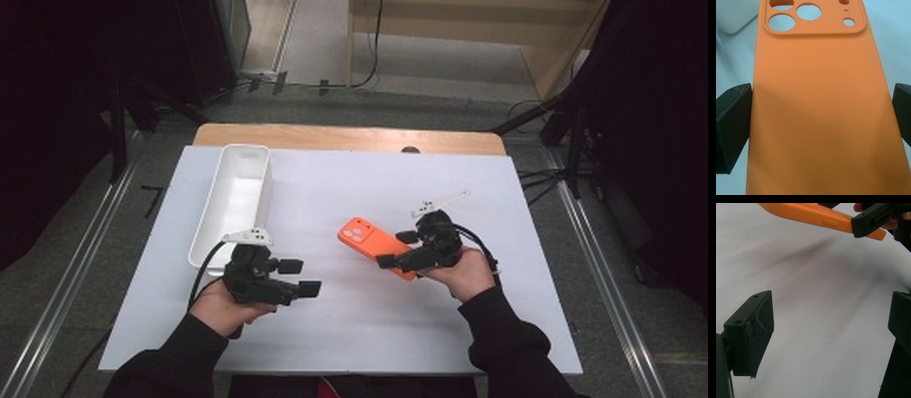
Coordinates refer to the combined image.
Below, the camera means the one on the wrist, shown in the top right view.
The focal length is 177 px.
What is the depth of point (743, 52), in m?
0.27
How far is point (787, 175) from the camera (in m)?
0.08
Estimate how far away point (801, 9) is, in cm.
26.5
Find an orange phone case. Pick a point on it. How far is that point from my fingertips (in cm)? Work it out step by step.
Where the fingertips would meet: pixel (823, 107), depth ≈ 11.2 cm
Orange phone case: pixel (821, 92), depth ≈ 9.1 cm
Ahead = object depth − fingertip depth = 9.1 − 11.2 = -2.1 cm
Right of the fingertips ≈ -0.3 cm
Down from the fingertips ≈ -0.9 cm
Total distance = √(ahead² + right² + down²) = √((-2.1)² + (-0.3)² + (-0.9)²) = 2.3 cm
